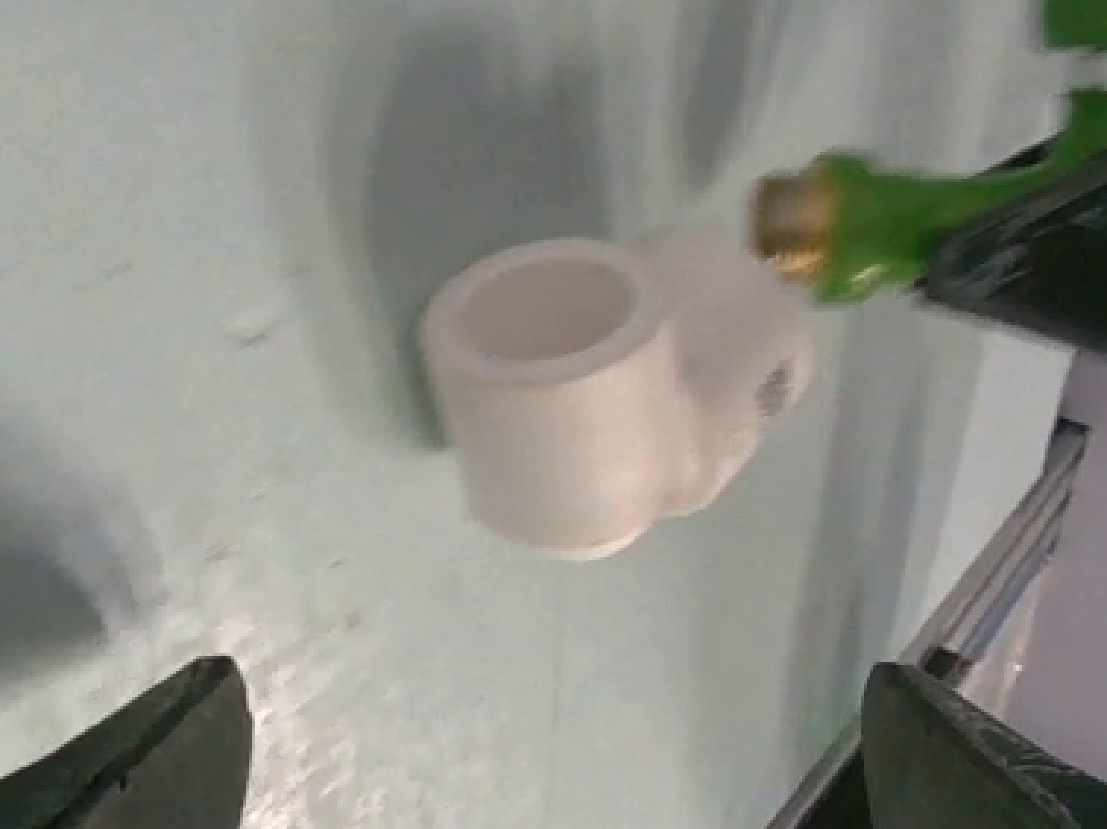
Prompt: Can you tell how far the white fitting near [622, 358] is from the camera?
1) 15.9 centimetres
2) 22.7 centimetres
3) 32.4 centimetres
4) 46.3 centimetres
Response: 1)

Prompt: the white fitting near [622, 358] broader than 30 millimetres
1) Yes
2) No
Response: 1)

